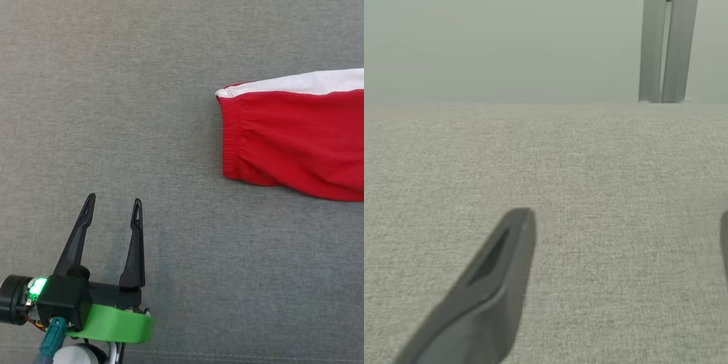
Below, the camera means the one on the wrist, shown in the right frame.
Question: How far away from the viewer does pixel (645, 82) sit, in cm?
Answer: The camera is 73.4 cm from pixel (645, 82).

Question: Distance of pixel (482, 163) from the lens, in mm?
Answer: It's about 337 mm away.

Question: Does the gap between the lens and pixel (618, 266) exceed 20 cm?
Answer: Yes.

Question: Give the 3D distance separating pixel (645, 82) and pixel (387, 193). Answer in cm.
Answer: Best guess: 52.2 cm.

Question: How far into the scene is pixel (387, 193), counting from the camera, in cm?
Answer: I'd estimate 31.2 cm.

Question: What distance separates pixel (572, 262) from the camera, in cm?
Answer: It's roughly 24.5 cm from the lens.

